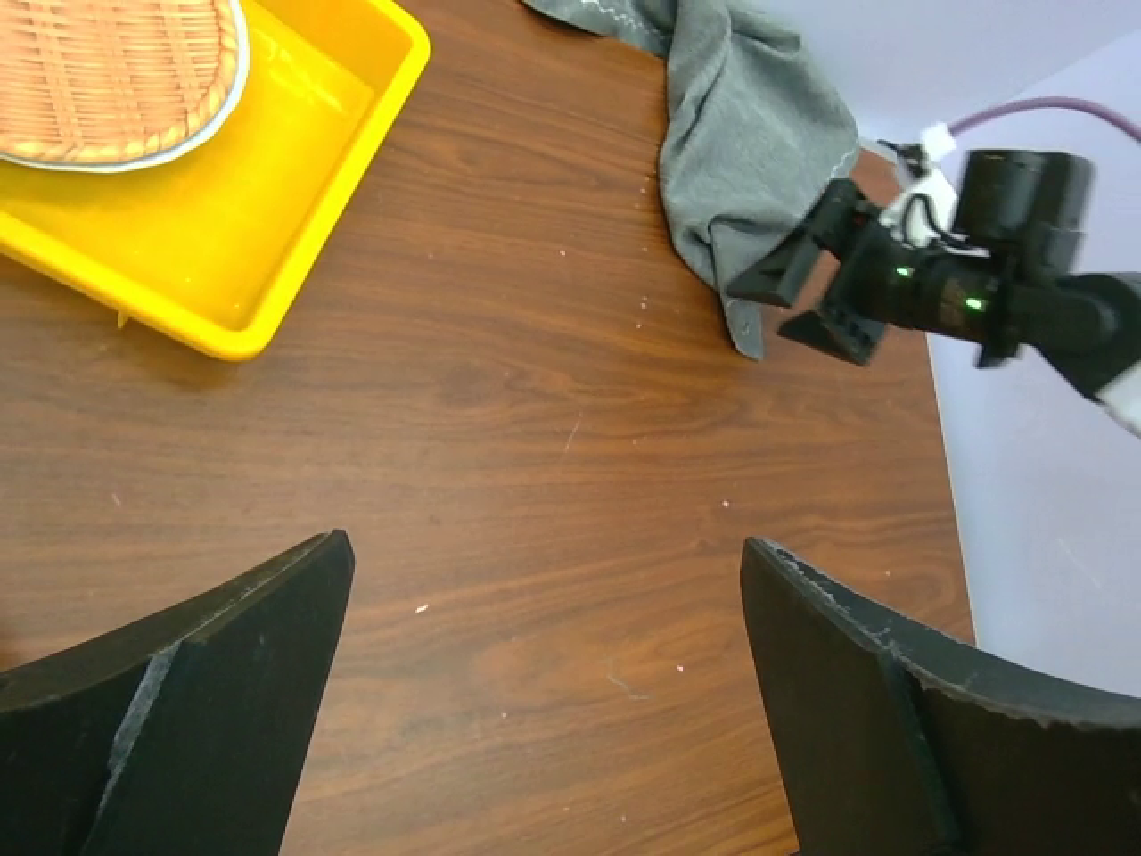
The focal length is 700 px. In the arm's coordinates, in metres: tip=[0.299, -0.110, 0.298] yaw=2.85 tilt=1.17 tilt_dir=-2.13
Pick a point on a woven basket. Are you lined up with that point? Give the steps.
Woven basket: at (109, 81)
Spot straight below the gripper: (280, 586)
Gap right in the image: about -0.115 m
Gap up in the image: about 0.243 m
Image right, in the arm's axes = (cos(yaw), sin(yaw)) = (cos(2.85), sin(2.85)) = (-0.958, 0.287)
Image up, in the arm's axes = (-sin(yaw), cos(yaw)) = (-0.287, -0.958)
Move = gap right * image right + gap up * image up = -0.115 * (-0.958, 0.287) + 0.243 * (-0.287, -0.958) = (0.040, -0.266) m
Target = tip + move = (0.299, -0.110) + (0.040, -0.266) = (0.339, -0.376) m
Distance to move = sqrt(0.040^2 + (-0.266)^2) = 0.269 m
Lined up (within 0.02 m)? 0.269 >= 0.02, so no
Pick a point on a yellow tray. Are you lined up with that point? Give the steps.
Yellow tray: at (200, 245)
Spot straight below the gripper: (280, 586)
Gap right in the image: about -0.063 m
Gap up in the image: about 0.186 m
Image right, in the arm's axes = (cos(yaw), sin(yaw)) = (cos(2.85), sin(2.85)) = (-0.958, 0.287)
Image up, in the arm's axes = (-sin(yaw), cos(yaw)) = (-0.287, -0.958)
Move = gap right * image right + gap up * image up = -0.063 * (-0.958, 0.287) + 0.186 * (-0.287, -0.958) = (0.007, -0.196) m
Target = tip + move = (0.299, -0.110) + (0.007, -0.196) = (0.306, -0.306) m
Distance to move = sqrt(0.007^2 + (-0.196)^2) = 0.196 m
Lined up (within 0.02 m)? 0.196 >= 0.02, so no
